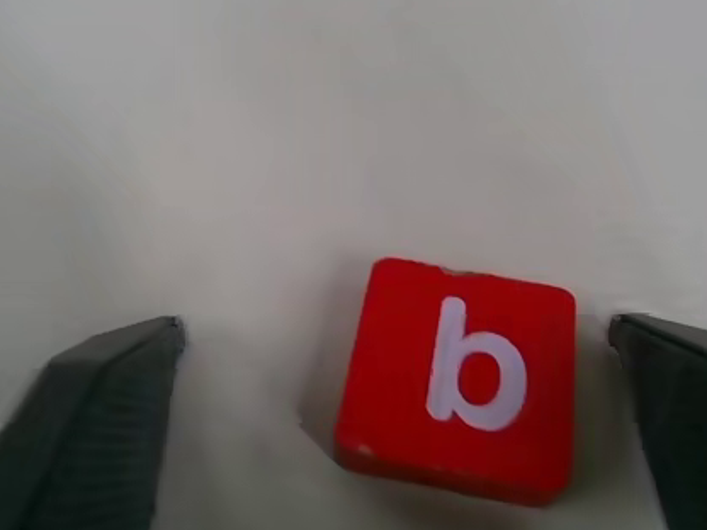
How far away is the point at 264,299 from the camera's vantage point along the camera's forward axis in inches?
4.17

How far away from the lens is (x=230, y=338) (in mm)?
102

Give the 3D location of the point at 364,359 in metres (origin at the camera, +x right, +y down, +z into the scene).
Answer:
(0.002, 0.013, 0.090)

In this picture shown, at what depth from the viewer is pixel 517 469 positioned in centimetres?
8.3

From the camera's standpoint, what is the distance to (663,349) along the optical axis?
8.3cm

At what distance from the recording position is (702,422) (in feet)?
0.24

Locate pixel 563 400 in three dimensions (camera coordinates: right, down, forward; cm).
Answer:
(2.8, 1.8, 8.9)

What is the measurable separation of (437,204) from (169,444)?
58 millimetres

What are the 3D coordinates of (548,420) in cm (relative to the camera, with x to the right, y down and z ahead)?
(2.6, 2.0, 8.7)

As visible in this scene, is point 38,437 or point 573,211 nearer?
point 38,437

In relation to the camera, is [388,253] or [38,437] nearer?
[38,437]

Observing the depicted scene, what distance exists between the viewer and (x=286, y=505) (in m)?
0.09

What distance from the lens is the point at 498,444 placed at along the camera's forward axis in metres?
0.09

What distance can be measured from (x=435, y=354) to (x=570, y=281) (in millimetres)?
33

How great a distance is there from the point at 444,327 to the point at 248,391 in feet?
0.10

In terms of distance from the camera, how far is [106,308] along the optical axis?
0.335 feet

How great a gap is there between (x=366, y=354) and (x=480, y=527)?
0.095 feet

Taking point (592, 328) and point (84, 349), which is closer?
point (84, 349)

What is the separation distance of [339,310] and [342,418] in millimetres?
24

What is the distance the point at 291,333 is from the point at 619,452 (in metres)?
0.05

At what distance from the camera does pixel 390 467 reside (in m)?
0.09
